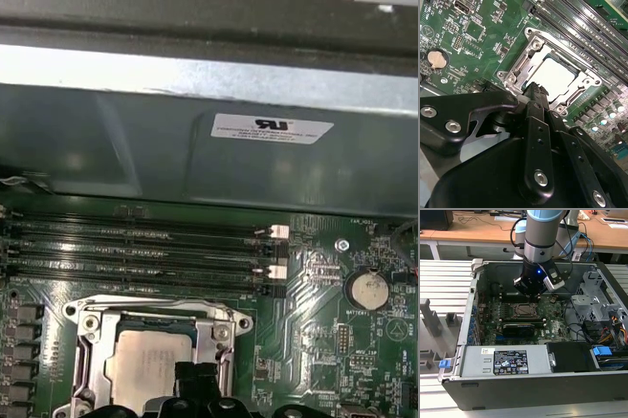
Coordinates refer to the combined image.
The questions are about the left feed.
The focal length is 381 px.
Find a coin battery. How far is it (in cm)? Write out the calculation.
Pixel: (366, 290)
Endpoints: (351, 273), (383, 305)
Apparent size = √((383 − 351)² + (305 − 273)²) = 45 px
Real size ≈ 2.3 cm
Distance from the camera = focal length × real size ÷ apparent size = 381 × 2.3 ÷ 45 = 19.5 cm
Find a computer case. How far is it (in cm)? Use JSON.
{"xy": [155, 134], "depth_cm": 11.2}
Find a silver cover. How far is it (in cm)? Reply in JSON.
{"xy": [82, 355], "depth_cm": 19.8}
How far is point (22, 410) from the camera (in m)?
0.194
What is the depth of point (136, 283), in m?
0.204
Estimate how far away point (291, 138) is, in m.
0.107
